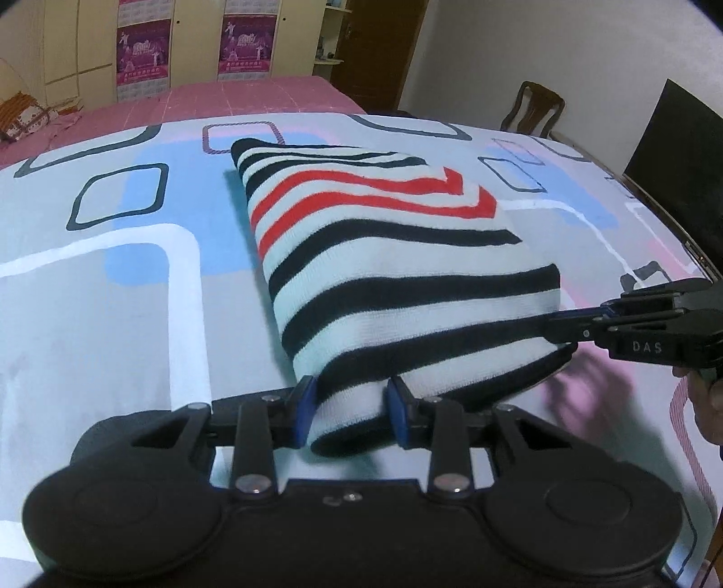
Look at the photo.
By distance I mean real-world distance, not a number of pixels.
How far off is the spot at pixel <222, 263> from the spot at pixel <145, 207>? Estimated: 123 millimeters.
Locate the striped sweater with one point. <398, 253>
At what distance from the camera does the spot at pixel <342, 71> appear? Close to 2626 millimeters.
